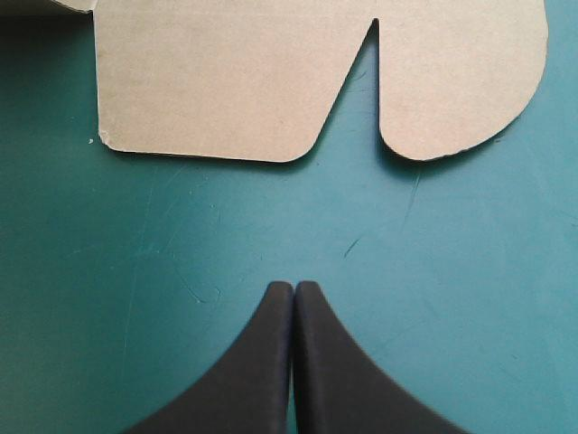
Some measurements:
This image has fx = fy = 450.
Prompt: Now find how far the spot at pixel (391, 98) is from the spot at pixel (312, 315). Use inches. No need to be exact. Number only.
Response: 6

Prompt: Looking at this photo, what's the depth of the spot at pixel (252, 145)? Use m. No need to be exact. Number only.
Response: 0.24

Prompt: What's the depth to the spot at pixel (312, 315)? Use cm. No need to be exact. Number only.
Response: 10

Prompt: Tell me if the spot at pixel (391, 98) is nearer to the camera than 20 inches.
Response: Yes.

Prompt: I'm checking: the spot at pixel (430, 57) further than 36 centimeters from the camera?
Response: No.

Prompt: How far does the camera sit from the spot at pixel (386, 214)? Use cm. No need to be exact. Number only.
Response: 23

